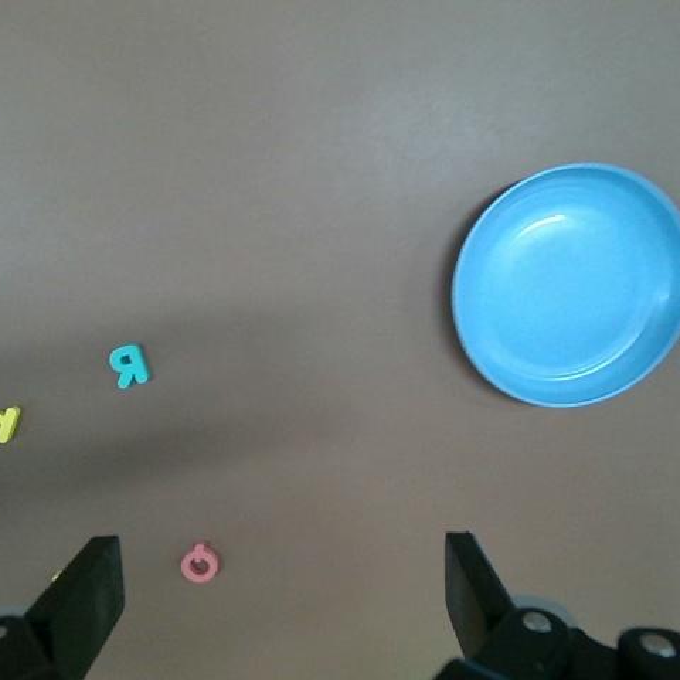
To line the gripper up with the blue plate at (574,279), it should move 8.9 inches right and 3.0 inches up.
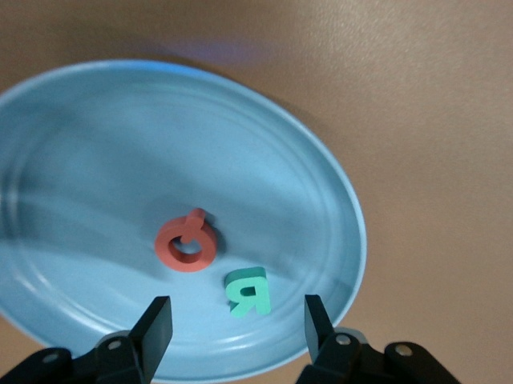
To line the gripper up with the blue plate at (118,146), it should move 2.1 inches left and 3.3 inches up.
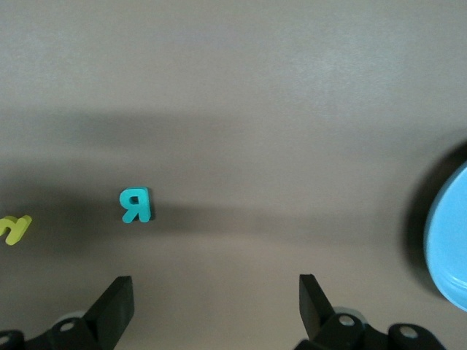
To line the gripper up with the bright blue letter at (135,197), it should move 3.2 inches left and 1.1 inches up.
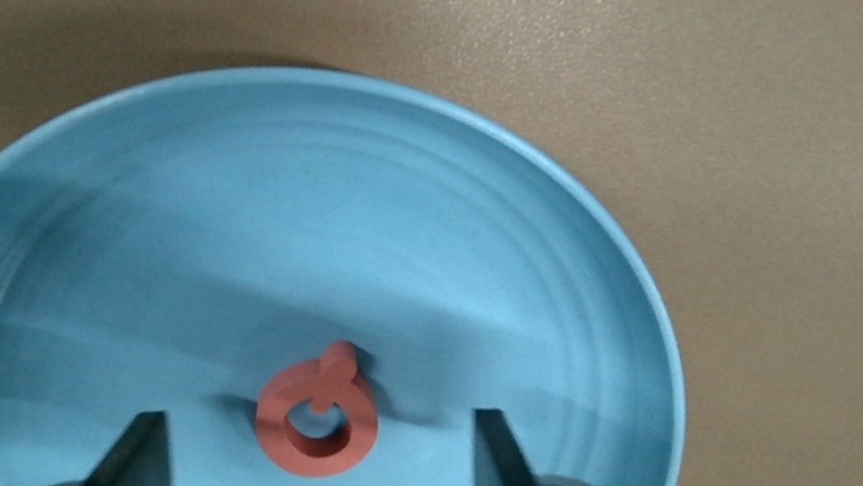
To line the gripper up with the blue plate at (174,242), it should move 1.4 inches left and 2.0 inches up.
